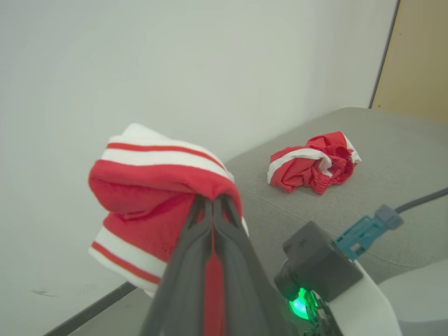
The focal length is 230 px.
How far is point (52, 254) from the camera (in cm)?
47.0
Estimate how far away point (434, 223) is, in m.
0.43
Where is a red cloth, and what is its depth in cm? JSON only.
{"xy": [315, 164], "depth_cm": 49.4}
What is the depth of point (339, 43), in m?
1.03
